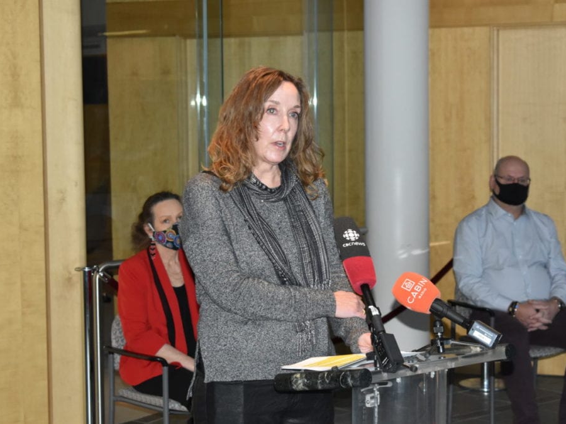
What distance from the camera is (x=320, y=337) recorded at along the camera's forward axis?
231cm

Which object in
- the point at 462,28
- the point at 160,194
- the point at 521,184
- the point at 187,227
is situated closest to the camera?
the point at 187,227

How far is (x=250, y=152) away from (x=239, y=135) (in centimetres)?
5

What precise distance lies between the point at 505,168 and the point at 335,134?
150 centimetres

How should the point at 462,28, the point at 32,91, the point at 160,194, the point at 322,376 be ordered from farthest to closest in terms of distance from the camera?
the point at 462,28
the point at 160,194
the point at 32,91
the point at 322,376

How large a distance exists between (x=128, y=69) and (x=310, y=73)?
1940mm

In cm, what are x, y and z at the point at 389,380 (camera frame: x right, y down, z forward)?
(24, 38, 201)

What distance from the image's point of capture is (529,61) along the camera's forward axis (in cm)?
645

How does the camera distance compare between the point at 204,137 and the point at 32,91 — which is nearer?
the point at 32,91

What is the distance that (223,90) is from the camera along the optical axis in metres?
5.24

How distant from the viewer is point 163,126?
4815 mm

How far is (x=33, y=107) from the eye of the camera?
12.4ft

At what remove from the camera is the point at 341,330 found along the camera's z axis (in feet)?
7.82

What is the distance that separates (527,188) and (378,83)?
110cm

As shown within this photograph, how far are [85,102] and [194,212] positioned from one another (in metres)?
2.02

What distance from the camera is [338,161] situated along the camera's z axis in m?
6.52

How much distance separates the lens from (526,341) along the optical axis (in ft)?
16.2

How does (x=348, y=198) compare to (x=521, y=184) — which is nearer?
(x=521, y=184)

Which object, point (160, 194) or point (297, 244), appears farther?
point (160, 194)

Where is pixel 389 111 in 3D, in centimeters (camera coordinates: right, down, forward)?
(62, -59, 526)

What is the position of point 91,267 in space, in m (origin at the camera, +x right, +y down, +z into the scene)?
(-0.86, 0.25, 4.04)

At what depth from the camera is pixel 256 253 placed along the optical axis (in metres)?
2.24

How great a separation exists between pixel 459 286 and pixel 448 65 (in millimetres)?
1963
